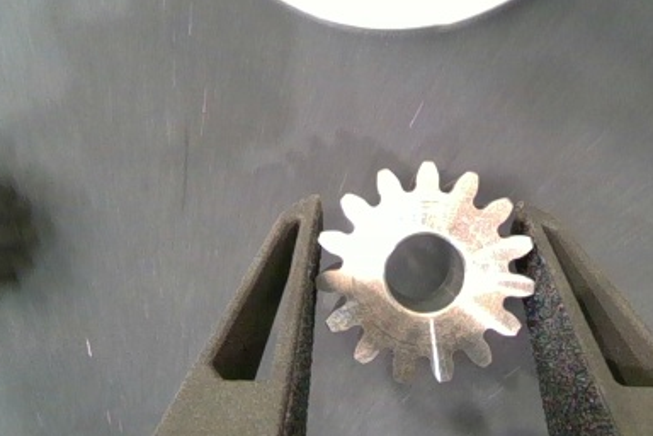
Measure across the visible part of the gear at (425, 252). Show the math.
Real span ~ 3.7 cm
Edges: (425, 162), (425, 356)
Span in the image = 356 - 162 = 194 px
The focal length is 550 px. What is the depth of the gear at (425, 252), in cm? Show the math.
Depth = focal length * real span / span in the image = 550 * 3.7 / 194 = 10.5 cm
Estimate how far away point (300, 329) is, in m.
0.09
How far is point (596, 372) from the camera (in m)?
0.08
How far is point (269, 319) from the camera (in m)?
0.09
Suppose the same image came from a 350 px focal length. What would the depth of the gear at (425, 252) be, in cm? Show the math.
Depth = focal length * real span / span in the image = 350 * 3.7 / 194 = 6.7 cm
